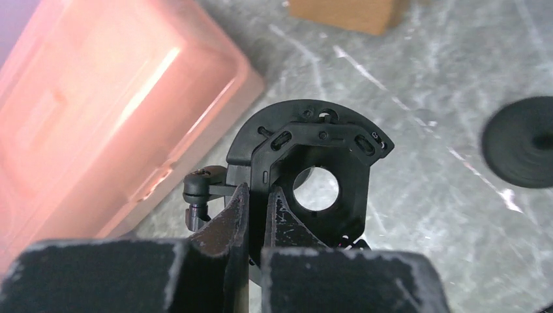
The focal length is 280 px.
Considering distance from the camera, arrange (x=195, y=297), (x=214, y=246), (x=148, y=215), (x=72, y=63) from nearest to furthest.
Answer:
(x=195, y=297) < (x=214, y=246) < (x=72, y=63) < (x=148, y=215)

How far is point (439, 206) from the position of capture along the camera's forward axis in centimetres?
38.0

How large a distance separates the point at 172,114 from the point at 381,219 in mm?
316

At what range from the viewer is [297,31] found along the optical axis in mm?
433

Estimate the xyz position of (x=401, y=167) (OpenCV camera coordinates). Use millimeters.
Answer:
(176, 13, 393)

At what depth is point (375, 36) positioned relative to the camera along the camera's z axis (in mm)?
396

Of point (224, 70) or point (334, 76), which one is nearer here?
point (224, 70)

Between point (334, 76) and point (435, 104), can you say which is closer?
point (435, 104)

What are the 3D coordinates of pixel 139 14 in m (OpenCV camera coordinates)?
(-0.131, -0.139, 0.269)

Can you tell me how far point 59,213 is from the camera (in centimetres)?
33.9

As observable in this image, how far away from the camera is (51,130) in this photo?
31.8cm

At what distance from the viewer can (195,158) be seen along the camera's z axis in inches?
18.05

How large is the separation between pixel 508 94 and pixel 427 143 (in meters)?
0.11

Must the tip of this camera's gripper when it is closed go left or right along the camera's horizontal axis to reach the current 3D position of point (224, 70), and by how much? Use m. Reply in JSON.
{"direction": "left", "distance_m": 0.054}

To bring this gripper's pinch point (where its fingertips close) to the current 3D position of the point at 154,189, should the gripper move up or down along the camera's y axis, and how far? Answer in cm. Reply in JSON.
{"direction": "down", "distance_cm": 2.8}

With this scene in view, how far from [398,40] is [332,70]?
98 mm

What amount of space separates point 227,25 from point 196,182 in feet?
1.27

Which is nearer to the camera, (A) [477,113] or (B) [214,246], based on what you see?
(B) [214,246]

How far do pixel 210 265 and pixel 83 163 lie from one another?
33.4 cm

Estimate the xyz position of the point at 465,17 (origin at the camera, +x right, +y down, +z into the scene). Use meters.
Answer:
(0.246, -0.182, 0.360)

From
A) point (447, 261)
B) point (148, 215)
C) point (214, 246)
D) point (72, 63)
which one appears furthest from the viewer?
point (148, 215)

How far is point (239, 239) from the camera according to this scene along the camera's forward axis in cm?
7.8

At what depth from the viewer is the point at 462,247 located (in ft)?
1.22

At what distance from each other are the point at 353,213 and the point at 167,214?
455 millimetres

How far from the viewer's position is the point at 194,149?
419mm

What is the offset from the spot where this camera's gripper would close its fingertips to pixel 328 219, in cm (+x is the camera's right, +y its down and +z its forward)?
(3.6, 1.7, 0.8)

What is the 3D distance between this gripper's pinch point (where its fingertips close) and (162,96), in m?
0.20
